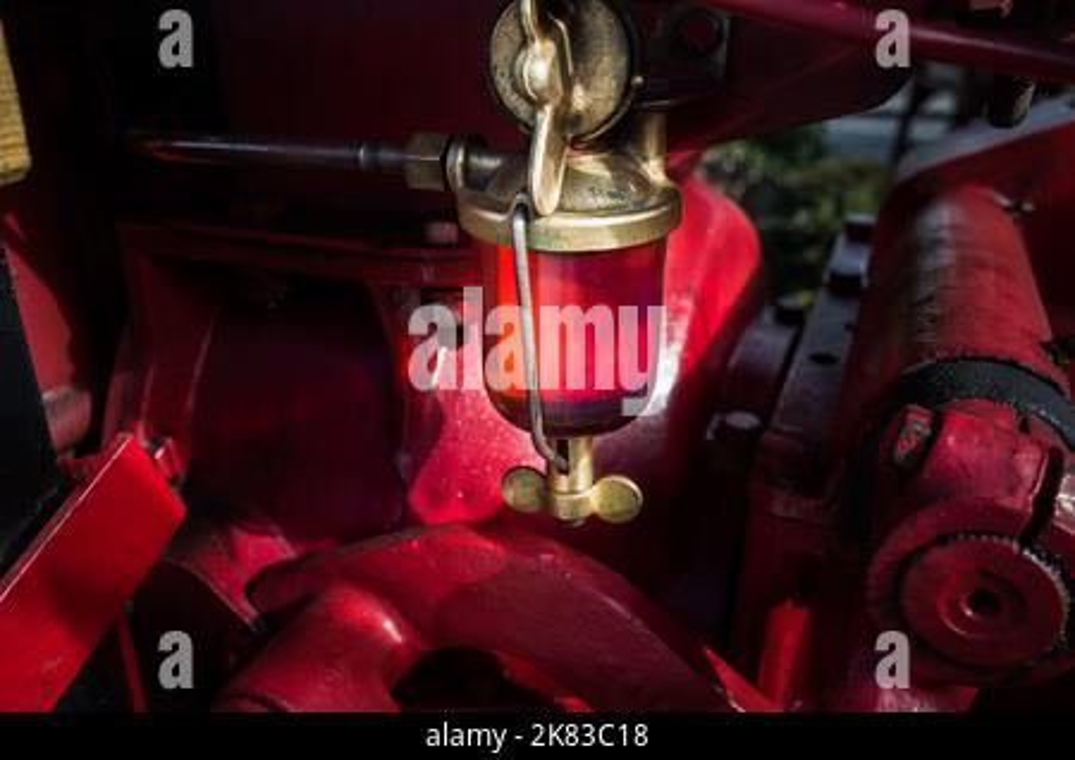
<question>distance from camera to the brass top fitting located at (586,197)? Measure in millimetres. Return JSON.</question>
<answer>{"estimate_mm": 405}</answer>
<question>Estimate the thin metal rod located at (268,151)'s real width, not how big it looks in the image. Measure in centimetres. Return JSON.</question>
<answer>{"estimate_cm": 1}</answer>
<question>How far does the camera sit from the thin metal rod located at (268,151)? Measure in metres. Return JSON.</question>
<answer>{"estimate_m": 0.47}</answer>
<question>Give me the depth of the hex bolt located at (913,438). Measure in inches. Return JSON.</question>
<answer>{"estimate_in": 16}</answer>
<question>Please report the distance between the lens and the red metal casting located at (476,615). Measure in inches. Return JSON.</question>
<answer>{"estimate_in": 20}</answer>
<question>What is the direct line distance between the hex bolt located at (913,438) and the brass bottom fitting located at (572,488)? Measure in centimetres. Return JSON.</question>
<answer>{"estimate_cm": 10}</answer>
